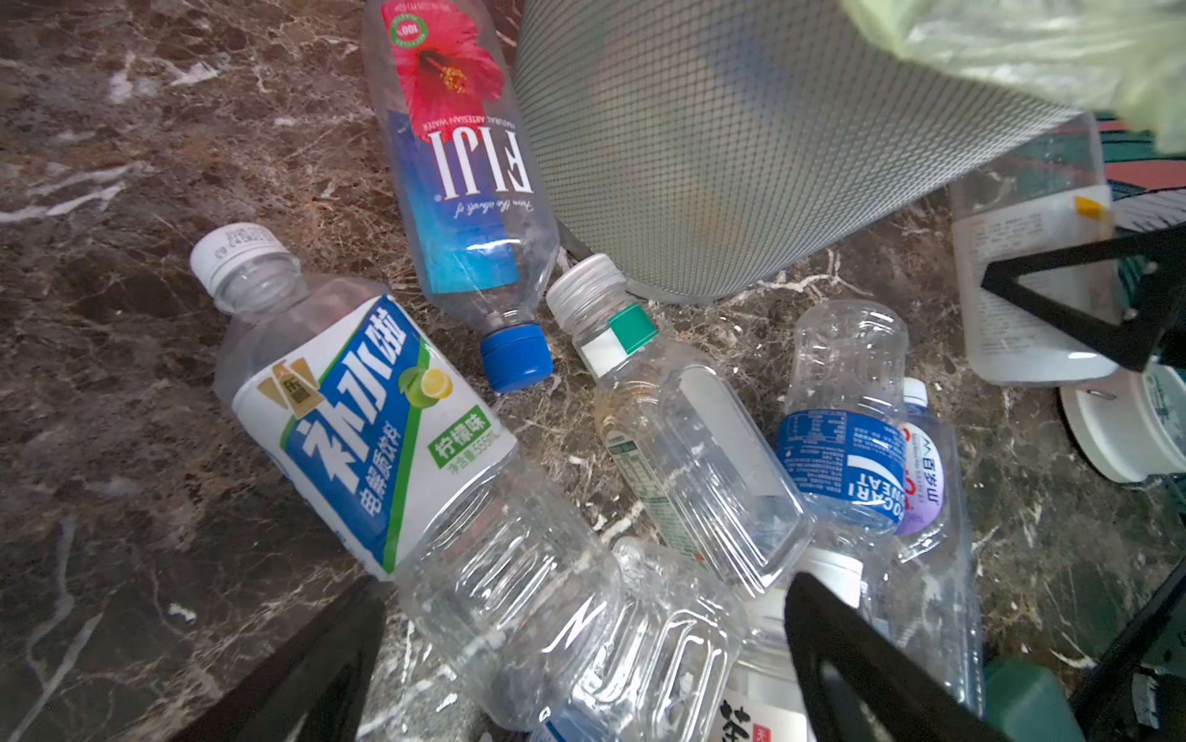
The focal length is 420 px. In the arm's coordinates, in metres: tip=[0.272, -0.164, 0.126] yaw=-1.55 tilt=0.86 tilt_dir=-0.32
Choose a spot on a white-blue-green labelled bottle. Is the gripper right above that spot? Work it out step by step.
White-blue-green labelled bottle: at (335, 382)
Spot straight below the gripper: (519, 570)
Gap right in the picture ≈ -0.064 m
Gap up in the picture ≈ 0.055 m
Picture right, in the arm's axes = (cos(yaw), sin(yaw)) = (cos(-1.55), sin(-1.55)) = (0.021, -1.000)
Picture up, in the arm's axes = (-sin(yaw), cos(yaw)) = (1.000, 0.021)
Move = gap right × picture right + gap up × picture up = -0.064 × (0.021, -1.000) + 0.055 × (1.000, 0.021) = (0.054, 0.065) m
Goal = tip + move = (0.272, -0.164) + (0.054, 0.065) = (0.326, -0.099) m
Distance to move = √(0.054² + 0.065²) = 0.085 m
Lined up (within 0.02 m)? 0.085 ≥ 0.02, so no
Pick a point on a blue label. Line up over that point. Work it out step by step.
Blue label: at (842, 454)
Spot straight below the gripper: (519, 570)
Gap right in the picture ≈ 0.172 m
Gap up in the picture ≈ 0.043 m
Picture right, in the arm's axes = (cos(yaw), sin(yaw)) = (cos(-1.55), sin(-1.55)) = (0.021, -1.000)
Picture up, in the arm's axes = (-sin(yaw), cos(yaw)) = (1.000, 0.021)
Move = gap right × picture right + gap up × picture up = 0.172 × (0.021, -1.000) + 0.043 × (1.000, 0.021) = (0.047, -0.171) m
Goal = tip + move = (0.272, -0.164) + (0.047, -0.171) = (0.319, -0.335) m
Distance to move = √(0.047² + (-0.171)²) = 0.177 m
Lined up before the move (within 0.02 m)? 0.177 ≥ 0.02, so no
